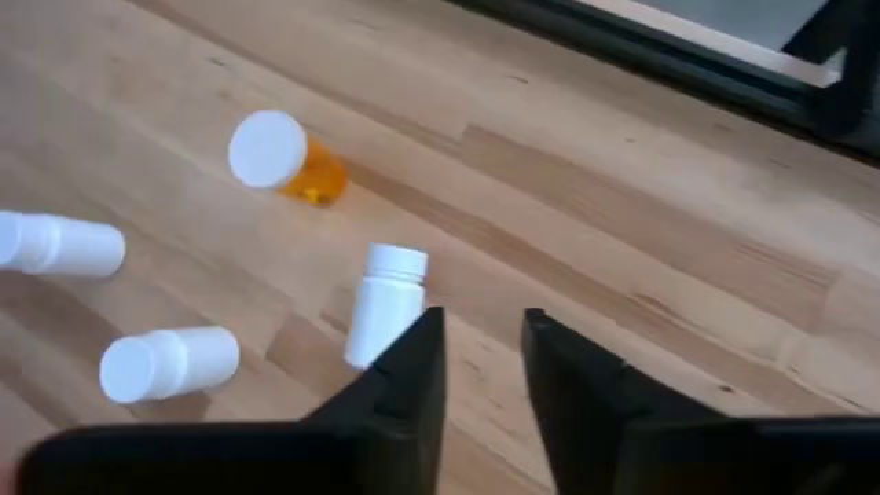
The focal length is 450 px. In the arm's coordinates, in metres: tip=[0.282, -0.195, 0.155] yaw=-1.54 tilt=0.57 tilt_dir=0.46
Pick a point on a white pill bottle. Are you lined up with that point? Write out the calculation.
White pill bottle: pixel (387, 303)
Where the gripper would land: (537, 319)
Error right in the picture ~ -0.081 m
Error up in the picture ~ 0.008 m
Picture right, in the arm's axes = (cos(yaw), sin(yaw)) = (cos(-1.54), sin(-1.54)) = (0.031, -1.000)
Picture up, in the arm's axes = (-sin(yaw), cos(yaw)) = (1.000, 0.031)
Move = error right * picture right + error up * picture up = -0.081 * (0.031, -1.000) + 0.008 * (1.000, 0.031) = (0.005, 0.081) m
Target = tip + move = (0.282, -0.195) + (0.005, 0.081) = (0.287, -0.114) m
Length of the move = sqrt(0.005**2 + 0.081**2) = 0.081 m
Lined up (within 0.02 m)? 0.081 >= 0.02, so no
